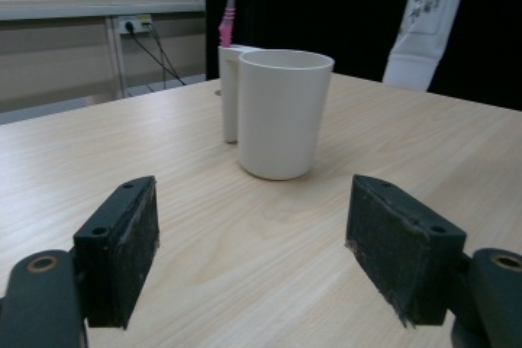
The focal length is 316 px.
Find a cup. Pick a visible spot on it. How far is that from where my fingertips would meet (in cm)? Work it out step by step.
Where the fingertips would meet: at (255, 195), depth ≈ 11.4 cm
Cup: at (281, 109), depth ≈ 24.2 cm
Ahead = object depth − fingertip depth = 24.2 − 11.4 = 12.8 cm
Right of the fingertips ≈ 3.1 cm
Down from the fingertips ≈ -5.7 cm
Straight-line distance = √(ahead² + right² + down²) = √(12.8² + 3.1² + (-5.7)²) = 14.4 cm
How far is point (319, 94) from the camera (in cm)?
24.5
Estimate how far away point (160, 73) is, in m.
1.802
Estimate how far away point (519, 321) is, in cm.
4.8
